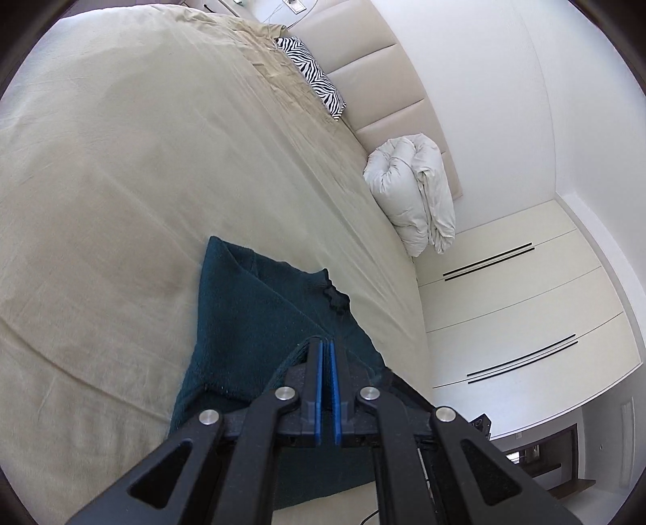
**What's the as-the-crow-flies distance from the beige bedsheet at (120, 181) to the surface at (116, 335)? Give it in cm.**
14.0

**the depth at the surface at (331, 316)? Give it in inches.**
16.9

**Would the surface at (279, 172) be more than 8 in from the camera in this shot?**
Yes

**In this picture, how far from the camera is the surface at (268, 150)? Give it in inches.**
17.1

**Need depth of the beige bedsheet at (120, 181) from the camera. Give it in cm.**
16.1

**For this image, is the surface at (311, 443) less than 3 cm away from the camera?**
No

